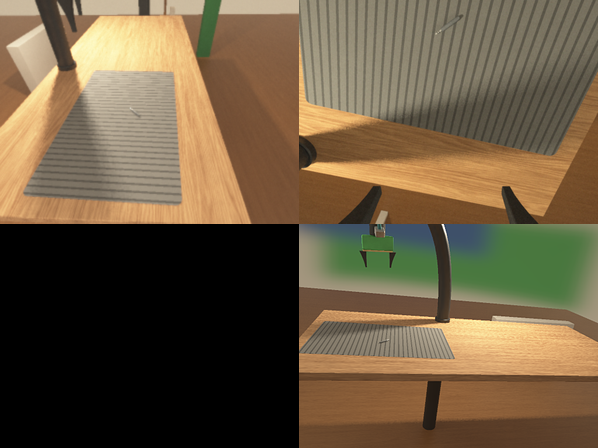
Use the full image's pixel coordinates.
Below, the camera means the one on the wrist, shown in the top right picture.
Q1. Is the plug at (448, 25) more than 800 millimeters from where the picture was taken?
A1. No

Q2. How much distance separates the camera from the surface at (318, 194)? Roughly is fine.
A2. The camera is 1731 millimeters from the surface at (318, 194).

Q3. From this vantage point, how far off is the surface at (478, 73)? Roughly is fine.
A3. It's roughly 431 millimeters from the lens.

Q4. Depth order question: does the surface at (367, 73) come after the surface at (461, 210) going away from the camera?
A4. No

